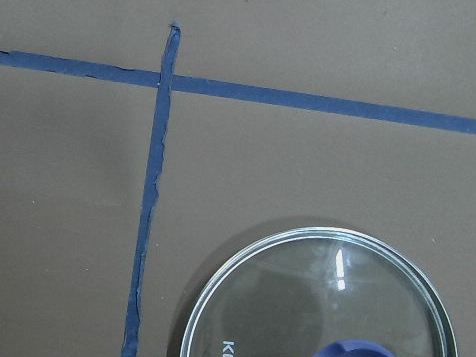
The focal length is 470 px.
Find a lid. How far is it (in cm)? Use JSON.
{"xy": [318, 324], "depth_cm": 29.4}
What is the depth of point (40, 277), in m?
0.28
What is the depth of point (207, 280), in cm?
29.0
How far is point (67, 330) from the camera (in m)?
0.28
